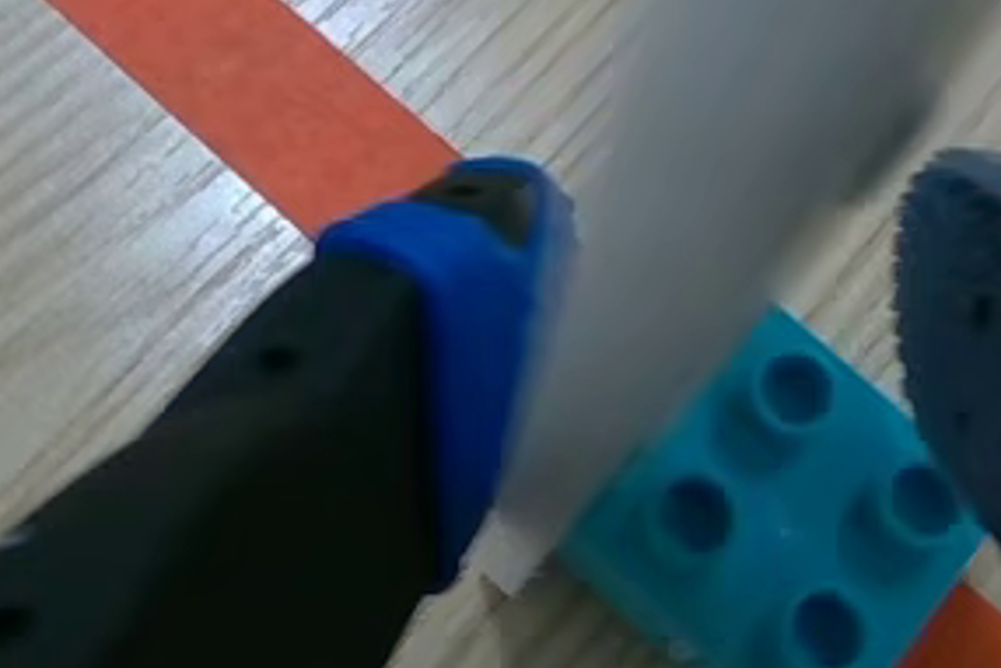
I need the width of the blue brick. ~0.031 m
Let me know the depth of the blue brick. ~0.134 m
